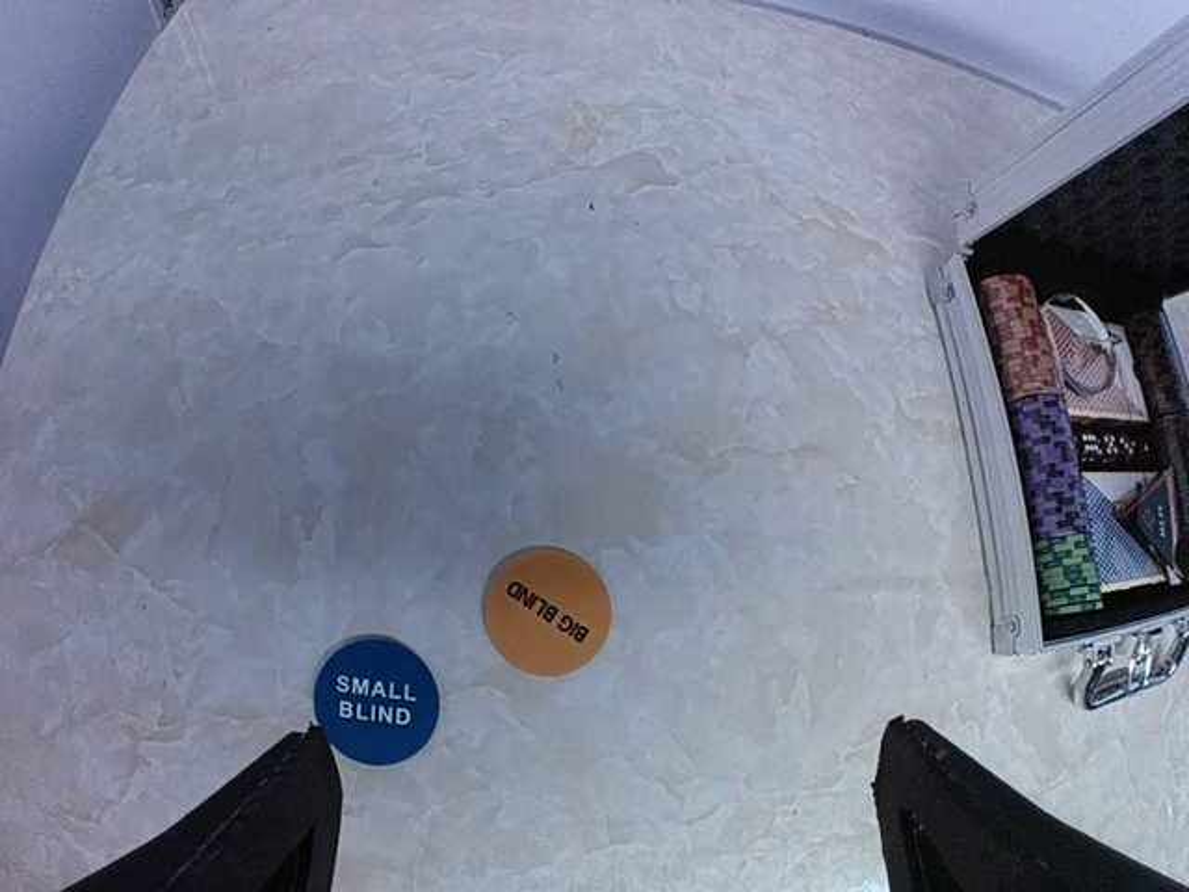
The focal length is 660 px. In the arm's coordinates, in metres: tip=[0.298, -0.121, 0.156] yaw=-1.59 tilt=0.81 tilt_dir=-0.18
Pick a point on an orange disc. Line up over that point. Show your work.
Orange disc: pixel (547, 608)
Spot straight below the gripper: (539, 714)
Error right in the image ~ 0.003 m
Error up in the image ~ 0.041 m
Image right, in the arm's axes = (cos(yaw), sin(yaw)) = (cos(-1.59), sin(-1.59)) = (-0.019, -1.000)
Image up, in the arm's axes = (-sin(yaw), cos(yaw)) = (1.000, -0.019)
Move = error right * image right + error up * image up = 0.003 * (-0.019, -1.000) + 0.041 * (1.000, -0.019) = (0.041, -0.004) m
Target = tip + move = (0.298, -0.121) + (0.041, -0.004) = (0.339, -0.125) m
Distance to move = sqrt(0.041**2 + (-0.004)**2) = 0.041 m
Lined up to begin with (within 0.02 m)? 0.041 >= 0.02, so no
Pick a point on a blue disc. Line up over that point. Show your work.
Blue disc: pixel (378, 705)
Spot straight below the gripper: (539, 714)
Error right in the image ~ -0.061 m
Error up in the image ~ 0.002 m
Image right, in the arm's axes = (cos(yaw), sin(yaw)) = (cos(-1.59), sin(-1.59)) = (-0.019, -1.000)
Image up, in the arm's axes = (-sin(yaw), cos(yaw)) = (1.000, -0.019)
Move = error right * image right + error up * image up = -0.061 * (-0.019, -1.000) + 0.002 * (1.000, -0.019) = (0.003, 0.061) m
Target = tip + move = (0.298, -0.121) + (0.003, 0.061) = (0.301, -0.060) m
Distance to move = sqrt(0.003**2 + 0.061**2) = 0.061 m
Lined up to begin with (within 0.02 m)? 0.061 >= 0.02, so no
